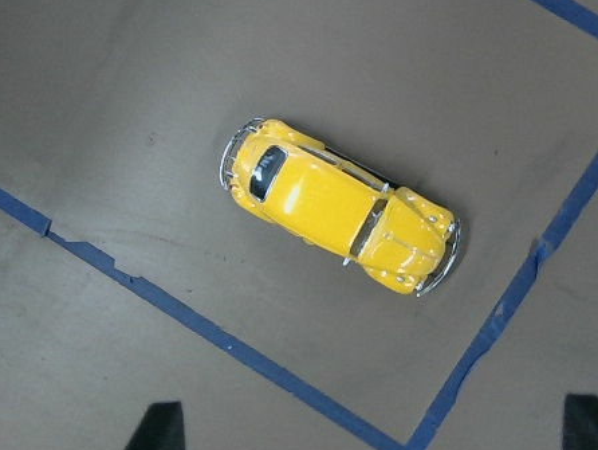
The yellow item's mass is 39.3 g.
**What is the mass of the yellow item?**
39.3 g

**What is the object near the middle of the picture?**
It is a yellow toy car.

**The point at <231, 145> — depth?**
~32.9 centimetres.

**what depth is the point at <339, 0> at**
~31.0 centimetres.

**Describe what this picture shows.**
A yellow toy car with silver bumpers sits on a plain grey-brown surface marked with strips of blue tape, with dark gripper tips showing at the bottom corners.

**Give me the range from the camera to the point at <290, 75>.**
~32.0 centimetres.

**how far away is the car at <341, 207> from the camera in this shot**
~28.9 centimetres.

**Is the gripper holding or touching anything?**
No, the gripper isn't holding or touching anything.

